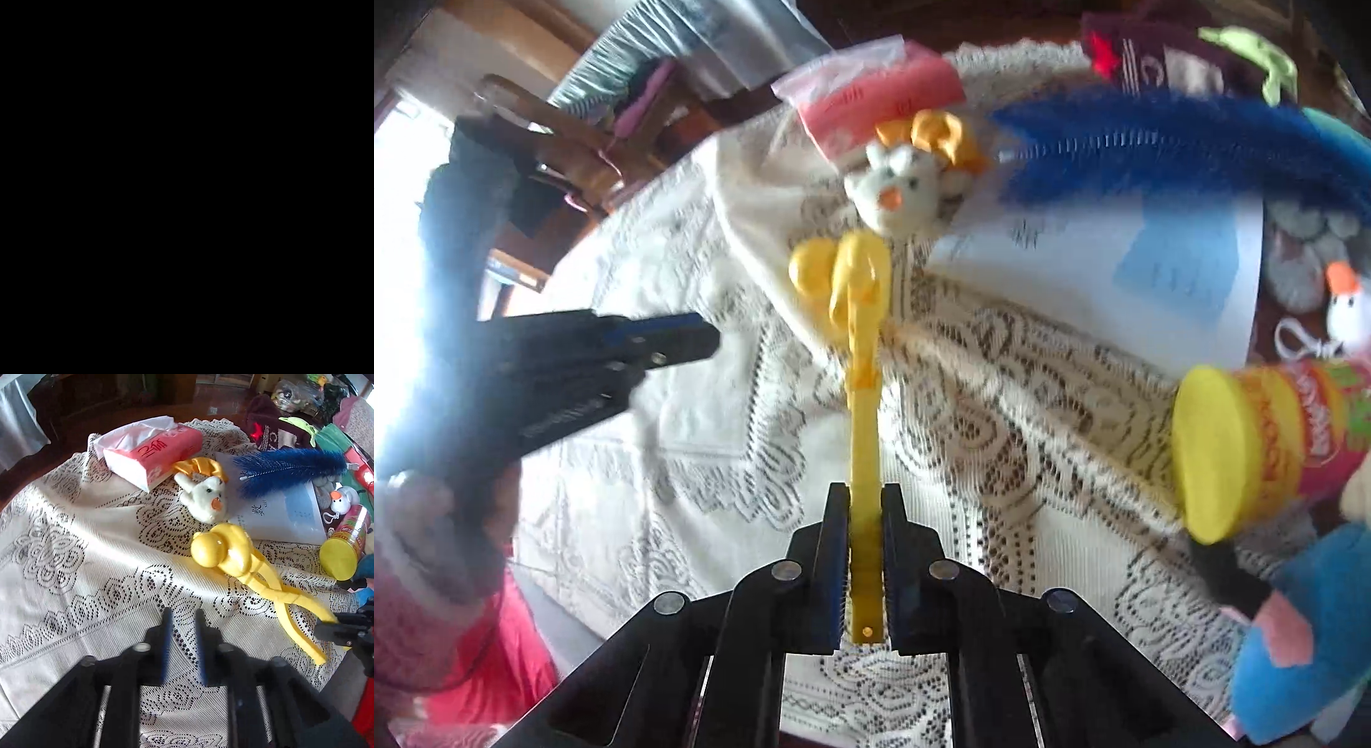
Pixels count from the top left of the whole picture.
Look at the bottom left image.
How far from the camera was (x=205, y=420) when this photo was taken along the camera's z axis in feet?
0.983

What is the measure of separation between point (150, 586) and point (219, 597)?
73mm

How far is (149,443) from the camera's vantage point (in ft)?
0.590

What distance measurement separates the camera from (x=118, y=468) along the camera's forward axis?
20.5cm

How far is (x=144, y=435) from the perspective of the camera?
0.594ft

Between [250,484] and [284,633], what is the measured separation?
0.662 feet

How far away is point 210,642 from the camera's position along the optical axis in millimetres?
88

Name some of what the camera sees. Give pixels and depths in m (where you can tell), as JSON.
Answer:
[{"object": "yellow ball-mould tongs toy", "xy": [222, 553]}, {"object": "yellow-lidded can", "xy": [340, 555]}, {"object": "pink tissue pack", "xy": [153, 454], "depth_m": 0.177}, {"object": "lace tablecloth", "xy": [67, 547]}, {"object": "blue feathery brush", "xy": [288, 466], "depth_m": 0.210}, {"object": "white booklet", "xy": [288, 518], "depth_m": 0.235}]

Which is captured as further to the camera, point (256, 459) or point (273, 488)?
point (273, 488)

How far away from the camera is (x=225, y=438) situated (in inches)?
10.84

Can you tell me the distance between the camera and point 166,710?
0.142 m

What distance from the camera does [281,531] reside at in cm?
22.6

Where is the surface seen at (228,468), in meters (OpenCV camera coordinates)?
(0.066, -0.147, 0.248)

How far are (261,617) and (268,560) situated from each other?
0.240ft

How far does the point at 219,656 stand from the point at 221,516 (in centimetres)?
15.8

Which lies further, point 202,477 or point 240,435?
point 240,435

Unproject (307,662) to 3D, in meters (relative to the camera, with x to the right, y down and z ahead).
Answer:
(0.169, 0.137, 0.172)

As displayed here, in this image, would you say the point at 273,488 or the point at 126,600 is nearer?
the point at 126,600
